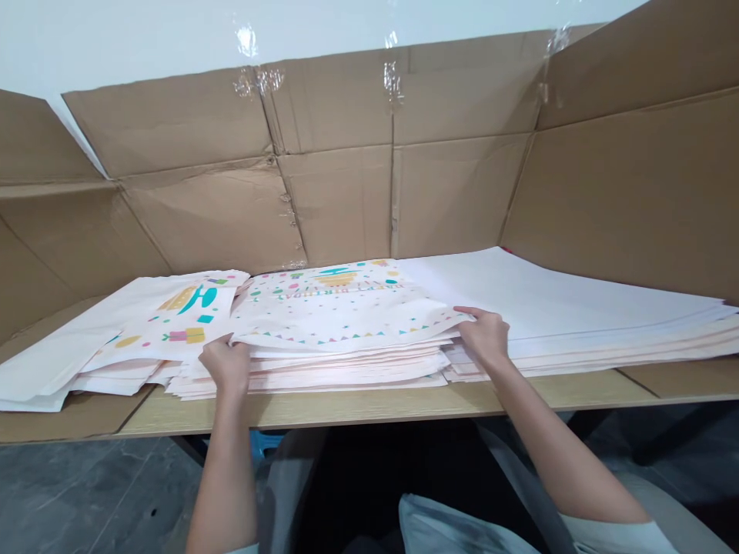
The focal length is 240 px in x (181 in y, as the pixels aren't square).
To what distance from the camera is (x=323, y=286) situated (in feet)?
2.131

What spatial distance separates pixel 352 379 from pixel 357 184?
0.616 metres

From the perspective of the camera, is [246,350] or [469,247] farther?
[469,247]

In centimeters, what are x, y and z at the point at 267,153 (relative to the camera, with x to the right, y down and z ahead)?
(-25.5, -41.2, 56.2)

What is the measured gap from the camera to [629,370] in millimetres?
411

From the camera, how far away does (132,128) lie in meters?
0.468

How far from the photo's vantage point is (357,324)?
17.11 inches

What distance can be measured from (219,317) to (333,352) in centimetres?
27.6

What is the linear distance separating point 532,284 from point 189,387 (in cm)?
70.3

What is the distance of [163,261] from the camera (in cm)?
66.1

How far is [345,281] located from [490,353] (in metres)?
0.421

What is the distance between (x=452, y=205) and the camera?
0.759 meters

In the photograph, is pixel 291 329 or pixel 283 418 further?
pixel 291 329

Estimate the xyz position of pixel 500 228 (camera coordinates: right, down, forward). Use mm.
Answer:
(386, -196, 822)

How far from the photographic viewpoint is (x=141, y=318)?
393 millimetres

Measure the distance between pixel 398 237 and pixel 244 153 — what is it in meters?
0.525

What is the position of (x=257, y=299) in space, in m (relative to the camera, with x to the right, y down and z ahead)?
(-0.287, 0.077, 0.574)

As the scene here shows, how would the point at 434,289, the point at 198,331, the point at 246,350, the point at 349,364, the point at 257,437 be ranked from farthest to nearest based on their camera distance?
the point at 257,437 > the point at 434,289 > the point at 198,331 > the point at 349,364 > the point at 246,350

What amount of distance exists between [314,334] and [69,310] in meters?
0.574

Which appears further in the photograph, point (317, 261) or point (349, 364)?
point (317, 261)

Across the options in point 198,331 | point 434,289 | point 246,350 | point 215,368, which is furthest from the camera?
point 434,289

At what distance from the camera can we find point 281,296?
1.916 ft

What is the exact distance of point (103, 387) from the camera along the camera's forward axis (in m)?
0.303
